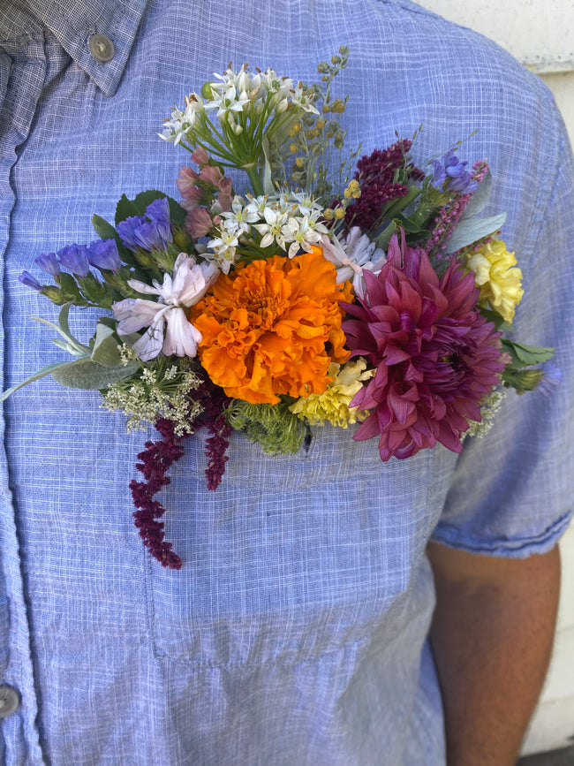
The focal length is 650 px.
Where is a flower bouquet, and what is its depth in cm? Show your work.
Location: (294, 291)
Edges: (25, 282), (519, 277)
Apparent size = √((519 - 25)² + (282 - 277)²) = 494 px
True size ≈ 19.8 cm
Depth = focal length · true size / apparent size = 650 · 19.8 / 494 = 26.1 cm
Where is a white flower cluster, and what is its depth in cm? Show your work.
Location: (239, 103)
Edges: (165, 123), (312, 91)
Apparent size = √((312 - 165)² + (123 - 91)²) = 150 px
True size ≈ 5.9 cm
Depth = focal length · true size / apparent size = 650 · 5.9 / 150 = 25.6 cm
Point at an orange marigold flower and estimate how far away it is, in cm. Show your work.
Location: (273, 328)
Edges: (211, 379), (335, 276)
Apparent size = √((335 - 211)² + (379 - 276)²) = 161 px
True size ≈ 6.1 cm
Depth = focal length · true size / apparent size = 650 · 6.1 / 161 = 24.6 cm
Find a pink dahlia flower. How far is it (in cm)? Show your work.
Location: (420, 354)
Edges: (417, 248), (424, 446)
Apparent size = √((424 - 417)² + (446 - 248)²) = 198 px
True size ≈ 7.8 cm
Depth = focal length · true size / apparent size = 650 · 7.8 / 198 = 25.6 cm
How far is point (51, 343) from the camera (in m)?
0.303
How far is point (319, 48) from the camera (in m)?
0.345
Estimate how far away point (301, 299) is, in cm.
24.9
